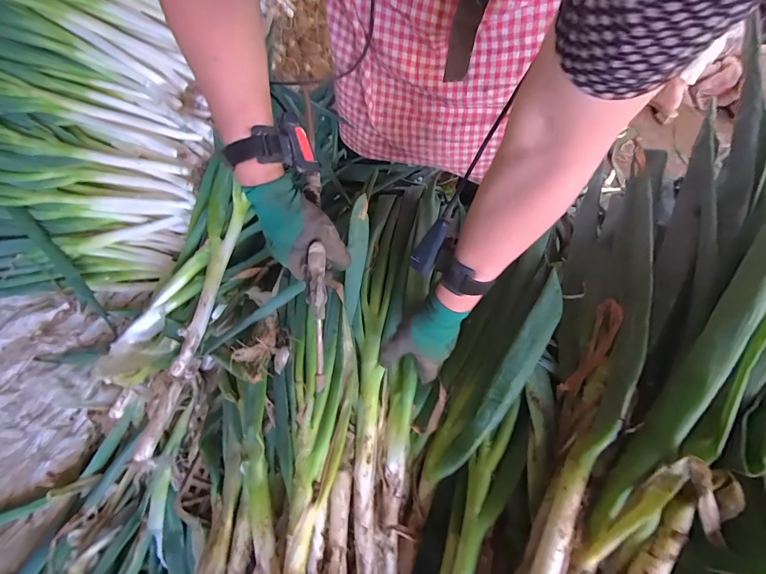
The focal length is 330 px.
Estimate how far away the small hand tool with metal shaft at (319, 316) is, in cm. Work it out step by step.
Edges: (314, 242), (323, 389)
Real size ~ 17.1 cm
Size in pixels = sqrt((323 - 314)**2 + (389 - 242)**2) = 147 px
Depth = focal length * real size / size in pixels = 330 * 17.1 / 147 = 38.4 cm
